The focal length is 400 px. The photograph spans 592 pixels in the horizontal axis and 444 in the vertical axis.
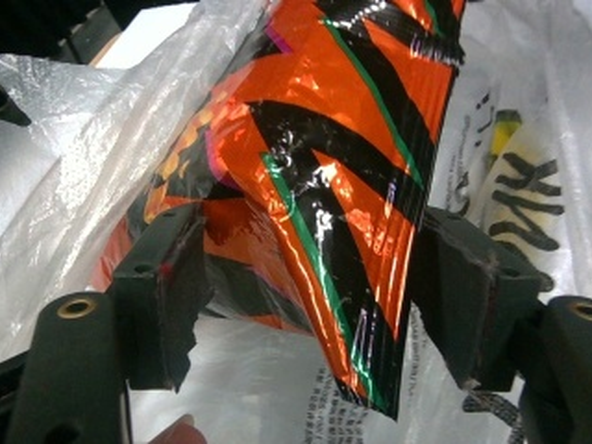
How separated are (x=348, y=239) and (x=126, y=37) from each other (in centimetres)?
44.3

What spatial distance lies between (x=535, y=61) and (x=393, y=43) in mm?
188

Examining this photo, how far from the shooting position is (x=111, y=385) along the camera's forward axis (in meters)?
0.052

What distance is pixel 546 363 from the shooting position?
0.227 ft

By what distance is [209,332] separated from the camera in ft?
0.679

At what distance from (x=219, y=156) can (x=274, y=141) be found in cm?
1.4

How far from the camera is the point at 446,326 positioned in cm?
8.8

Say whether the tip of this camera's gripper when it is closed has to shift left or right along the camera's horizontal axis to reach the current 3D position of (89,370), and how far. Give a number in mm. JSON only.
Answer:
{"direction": "left", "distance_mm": 31}

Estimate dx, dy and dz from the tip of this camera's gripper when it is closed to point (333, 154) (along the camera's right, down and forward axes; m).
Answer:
(0.007, -0.023, -0.020)

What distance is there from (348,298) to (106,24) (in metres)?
2.426

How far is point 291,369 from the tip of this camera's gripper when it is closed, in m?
0.094

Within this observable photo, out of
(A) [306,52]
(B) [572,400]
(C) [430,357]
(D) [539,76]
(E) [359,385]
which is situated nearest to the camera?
(B) [572,400]

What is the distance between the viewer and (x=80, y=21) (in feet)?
6.874

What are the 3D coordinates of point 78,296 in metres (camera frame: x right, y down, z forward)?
(-0.039, 0.013, 0.069)

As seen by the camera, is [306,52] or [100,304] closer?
[100,304]

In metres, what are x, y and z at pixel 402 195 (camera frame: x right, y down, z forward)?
(0.024, -0.006, 0.094)

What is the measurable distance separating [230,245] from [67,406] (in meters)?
0.064

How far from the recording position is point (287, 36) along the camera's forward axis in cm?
11.6

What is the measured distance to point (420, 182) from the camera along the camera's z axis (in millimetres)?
96

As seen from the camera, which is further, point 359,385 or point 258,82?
point 258,82

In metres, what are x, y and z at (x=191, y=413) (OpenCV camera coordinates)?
(-0.050, 0.091, 0.187)

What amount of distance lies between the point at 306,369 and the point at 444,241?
0.385 ft

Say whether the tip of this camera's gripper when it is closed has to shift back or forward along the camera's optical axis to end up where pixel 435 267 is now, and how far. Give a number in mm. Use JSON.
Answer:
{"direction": "back", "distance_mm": 21}

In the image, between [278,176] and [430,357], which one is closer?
[278,176]

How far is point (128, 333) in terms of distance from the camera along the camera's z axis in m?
0.072

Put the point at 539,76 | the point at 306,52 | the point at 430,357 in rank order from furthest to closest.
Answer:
the point at 539,76
the point at 430,357
the point at 306,52

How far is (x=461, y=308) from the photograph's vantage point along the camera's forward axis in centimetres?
8.3
